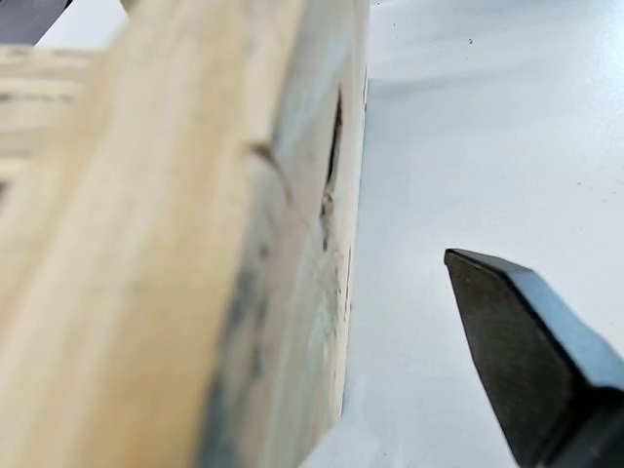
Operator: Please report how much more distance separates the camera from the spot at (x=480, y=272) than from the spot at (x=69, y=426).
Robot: Around 3.1 centimetres deeper.
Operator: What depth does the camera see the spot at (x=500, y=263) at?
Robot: The spot at (x=500, y=263) sits about 7.4 centimetres away.
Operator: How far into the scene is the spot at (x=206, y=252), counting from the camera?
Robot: Looks like 5.9 centimetres.
